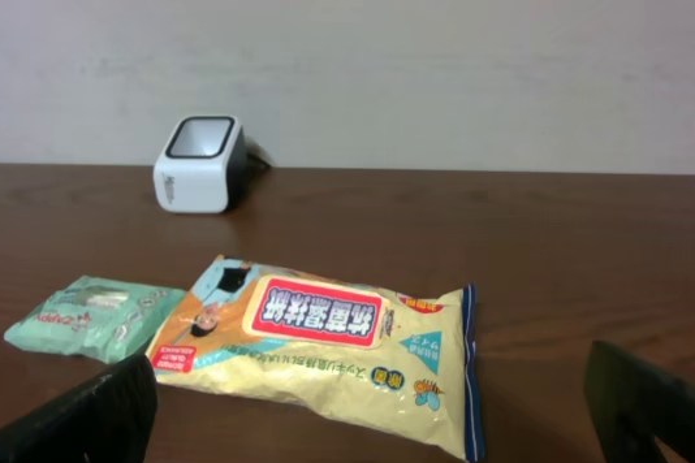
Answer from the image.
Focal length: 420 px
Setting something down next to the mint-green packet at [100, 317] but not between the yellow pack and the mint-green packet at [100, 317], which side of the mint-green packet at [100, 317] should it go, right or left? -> left
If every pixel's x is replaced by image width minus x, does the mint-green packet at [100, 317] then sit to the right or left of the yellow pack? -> right
